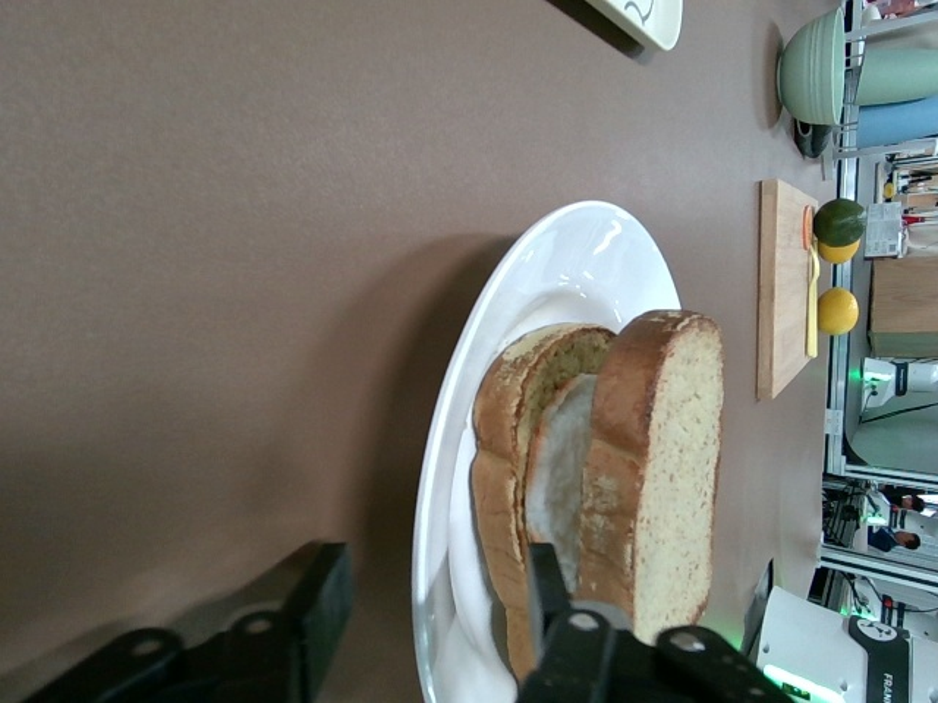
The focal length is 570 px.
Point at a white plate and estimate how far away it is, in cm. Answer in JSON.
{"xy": [588, 264], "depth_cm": 23.0}
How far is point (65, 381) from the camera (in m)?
0.109
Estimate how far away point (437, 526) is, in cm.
15.3
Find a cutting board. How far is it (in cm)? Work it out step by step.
Pixel: (783, 255)
Opposite edges: (782, 388), (789, 184)
Size in pixels = √((789 − 782)² + (388 − 184)²) = 204 px
Actual size ≈ 23.5 cm
Depth = focal length × actual size / size in pixels = 570 × 23.5 / 204 = 65.7 cm
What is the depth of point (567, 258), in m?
0.214
